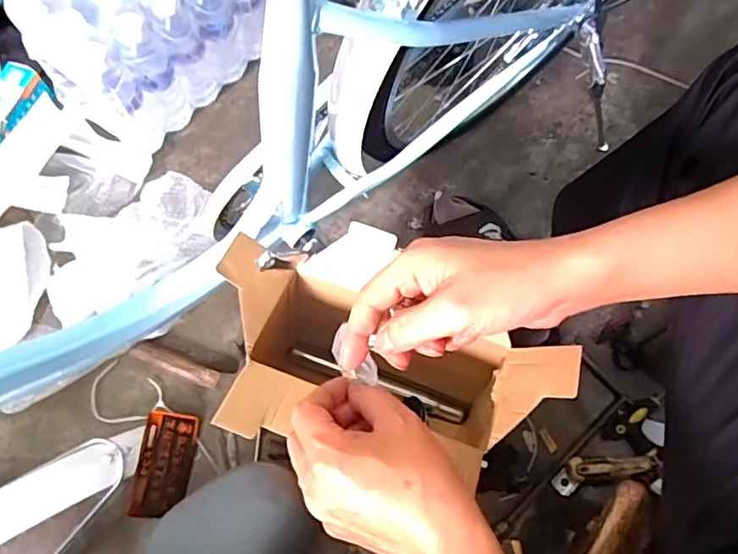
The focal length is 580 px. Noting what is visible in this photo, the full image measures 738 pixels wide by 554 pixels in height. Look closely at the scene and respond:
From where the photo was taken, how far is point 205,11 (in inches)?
32.70

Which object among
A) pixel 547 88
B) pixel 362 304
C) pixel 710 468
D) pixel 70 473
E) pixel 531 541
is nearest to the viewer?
pixel 362 304

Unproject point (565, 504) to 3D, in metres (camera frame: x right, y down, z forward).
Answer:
(0.253, 0.293, 0.752)

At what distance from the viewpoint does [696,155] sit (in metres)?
0.426

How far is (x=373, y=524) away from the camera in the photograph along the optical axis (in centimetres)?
33.3

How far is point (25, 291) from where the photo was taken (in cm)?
83.2

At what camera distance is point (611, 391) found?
0.827 meters

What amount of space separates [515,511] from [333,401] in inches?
18.51

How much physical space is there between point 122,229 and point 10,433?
1.025ft

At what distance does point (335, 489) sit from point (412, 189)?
65.4cm

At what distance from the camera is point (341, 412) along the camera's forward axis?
0.402 metres

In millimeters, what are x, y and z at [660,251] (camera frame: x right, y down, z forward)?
(165, -15, 329)

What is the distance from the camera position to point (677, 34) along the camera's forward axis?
42.36 inches

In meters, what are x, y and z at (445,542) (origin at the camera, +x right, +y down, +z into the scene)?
(0.042, 0.144, 0.317)

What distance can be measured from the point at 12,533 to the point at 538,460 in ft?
2.117

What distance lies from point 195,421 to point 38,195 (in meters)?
0.414

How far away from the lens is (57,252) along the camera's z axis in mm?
849

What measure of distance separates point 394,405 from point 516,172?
66.4cm

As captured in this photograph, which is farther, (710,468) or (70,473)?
(70,473)

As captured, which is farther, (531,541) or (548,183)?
(548,183)

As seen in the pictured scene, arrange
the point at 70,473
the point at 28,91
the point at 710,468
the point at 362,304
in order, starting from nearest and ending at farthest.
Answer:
the point at 362,304 < the point at 710,468 < the point at 70,473 < the point at 28,91

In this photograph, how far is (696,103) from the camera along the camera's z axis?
1.447ft

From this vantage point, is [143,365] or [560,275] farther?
[143,365]
